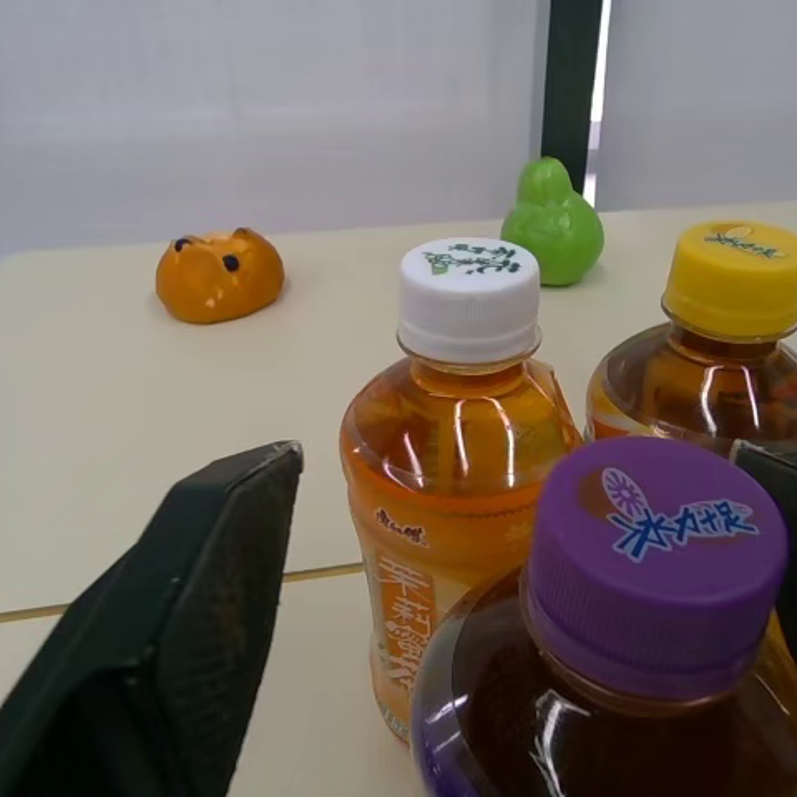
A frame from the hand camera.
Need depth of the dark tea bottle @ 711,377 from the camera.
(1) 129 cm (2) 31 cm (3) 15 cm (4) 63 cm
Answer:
(3) 15 cm
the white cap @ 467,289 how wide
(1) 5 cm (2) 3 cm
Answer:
(2) 3 cm
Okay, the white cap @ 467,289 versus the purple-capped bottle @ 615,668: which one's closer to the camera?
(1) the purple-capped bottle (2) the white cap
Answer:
(1) the purple-capped bottle
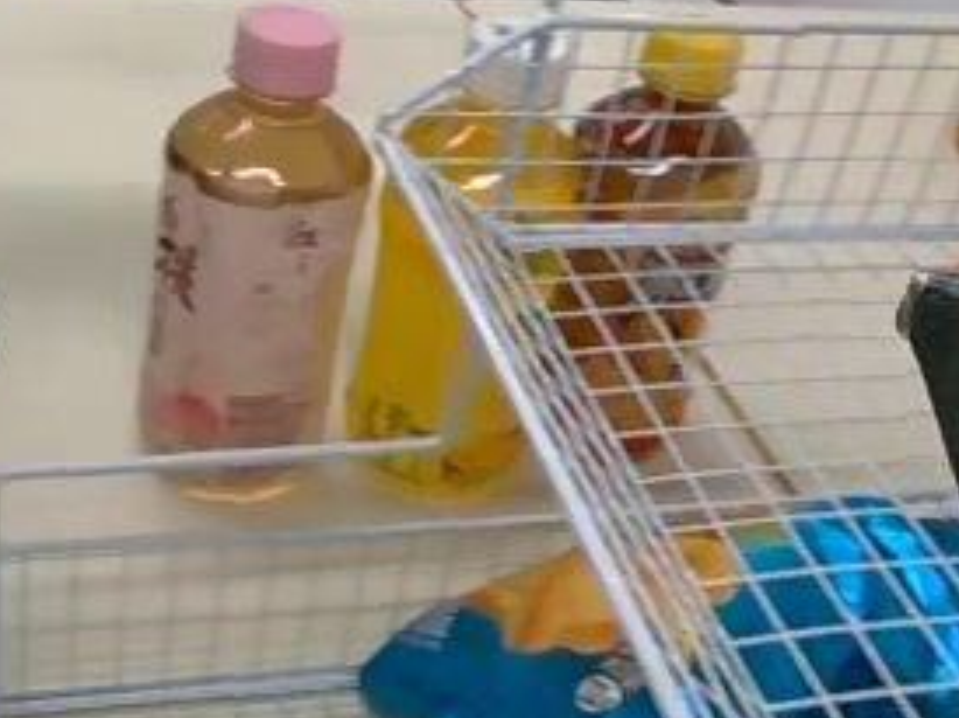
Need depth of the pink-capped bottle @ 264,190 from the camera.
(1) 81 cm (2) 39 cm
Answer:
(2) 39 cm
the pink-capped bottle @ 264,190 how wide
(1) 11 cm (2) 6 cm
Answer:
(2) 6 cm
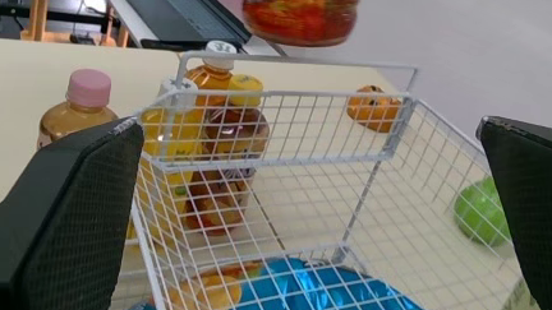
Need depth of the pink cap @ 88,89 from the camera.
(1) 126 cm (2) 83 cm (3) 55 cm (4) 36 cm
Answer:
(4) 36 cm
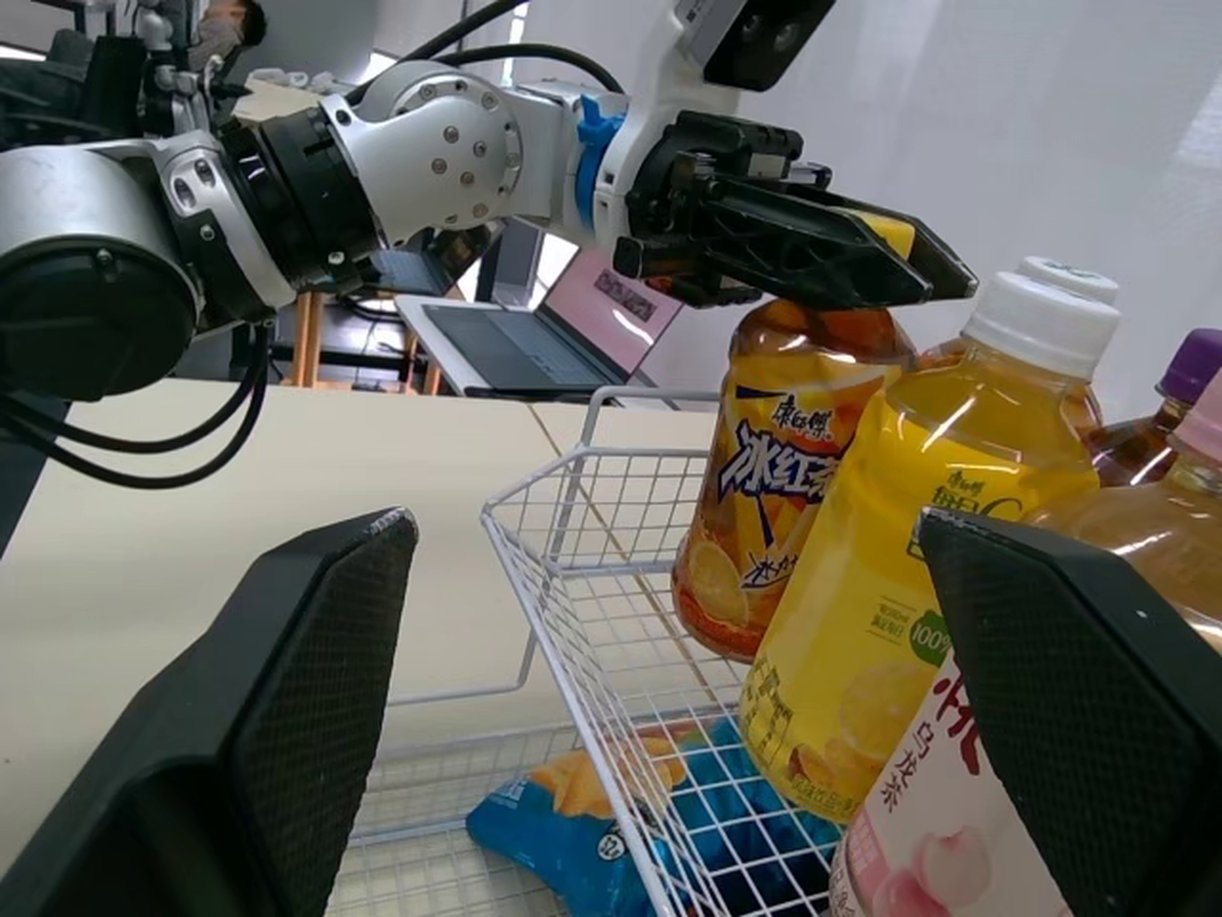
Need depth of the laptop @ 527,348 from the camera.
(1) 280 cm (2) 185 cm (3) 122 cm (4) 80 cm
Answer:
(3) 122 cm
